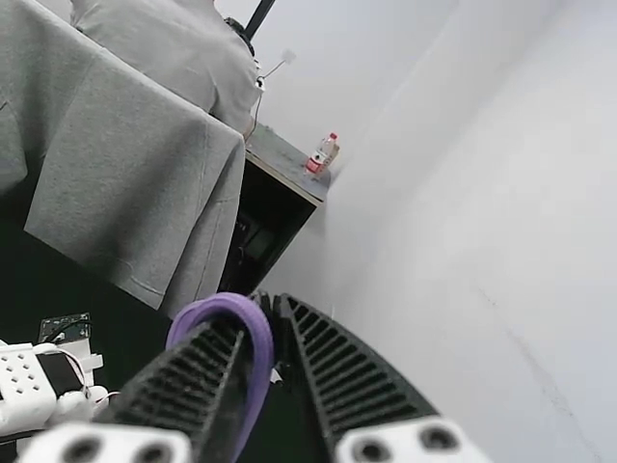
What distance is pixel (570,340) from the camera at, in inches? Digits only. 26.1
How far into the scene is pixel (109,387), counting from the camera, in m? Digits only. 0.494
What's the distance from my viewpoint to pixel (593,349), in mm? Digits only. 619
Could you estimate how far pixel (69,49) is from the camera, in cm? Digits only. 65.0
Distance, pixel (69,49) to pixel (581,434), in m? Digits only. 0.884
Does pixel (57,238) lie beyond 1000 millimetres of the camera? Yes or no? no
